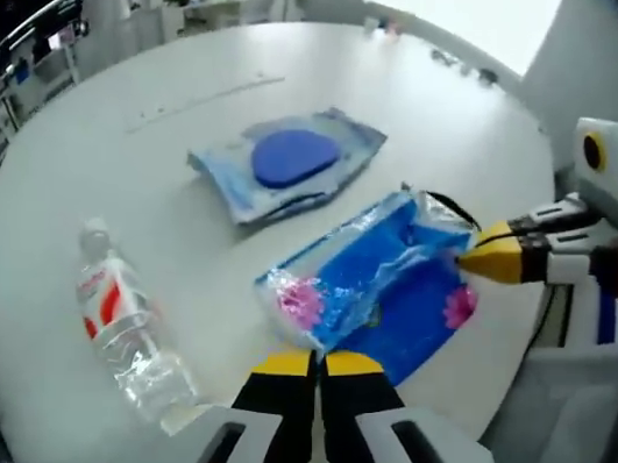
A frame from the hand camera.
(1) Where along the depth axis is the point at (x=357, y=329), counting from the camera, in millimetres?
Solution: 132 millimetres.
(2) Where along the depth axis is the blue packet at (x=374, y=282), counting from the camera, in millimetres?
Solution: 144 millimetres.
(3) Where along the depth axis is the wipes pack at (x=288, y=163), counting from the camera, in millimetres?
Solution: 256 millimetres.
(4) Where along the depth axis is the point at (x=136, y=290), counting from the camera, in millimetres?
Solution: 141 millimetres.
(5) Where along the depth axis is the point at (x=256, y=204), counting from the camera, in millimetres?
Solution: 221 millimetres.
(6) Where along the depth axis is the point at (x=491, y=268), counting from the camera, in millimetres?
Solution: 128 millimetres.
